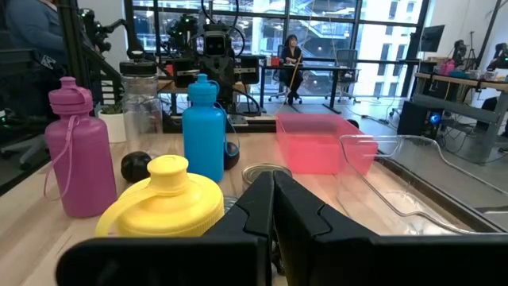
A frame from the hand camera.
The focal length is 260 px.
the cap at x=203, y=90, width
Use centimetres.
4.9 cm.
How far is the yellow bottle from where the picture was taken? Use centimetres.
10.4 cm.
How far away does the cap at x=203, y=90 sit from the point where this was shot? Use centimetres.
42.0 cm.
